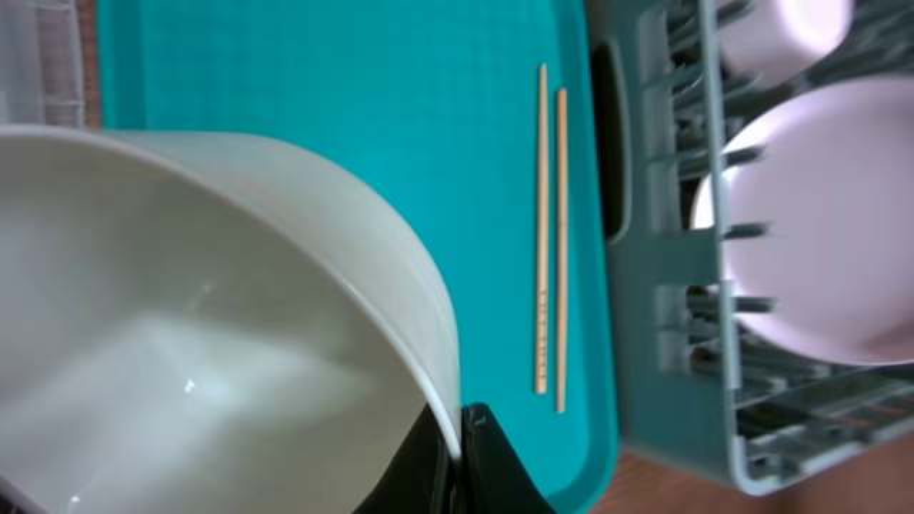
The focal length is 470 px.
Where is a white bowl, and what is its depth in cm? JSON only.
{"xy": [830, 186], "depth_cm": 33.4}
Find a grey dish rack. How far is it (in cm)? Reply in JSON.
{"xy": [693, 379], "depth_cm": 29.8}
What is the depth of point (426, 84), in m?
0.306
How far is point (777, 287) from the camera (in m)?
0.347
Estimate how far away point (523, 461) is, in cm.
32.5
